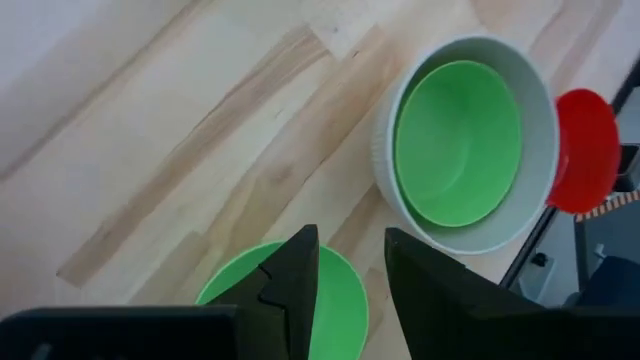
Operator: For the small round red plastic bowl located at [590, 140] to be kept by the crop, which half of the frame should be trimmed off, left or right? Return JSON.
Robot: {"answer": "left"}
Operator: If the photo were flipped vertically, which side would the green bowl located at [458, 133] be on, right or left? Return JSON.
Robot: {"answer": "right"}
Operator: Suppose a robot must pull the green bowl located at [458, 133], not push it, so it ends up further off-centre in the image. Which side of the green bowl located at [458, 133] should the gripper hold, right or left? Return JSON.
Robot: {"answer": "right"}
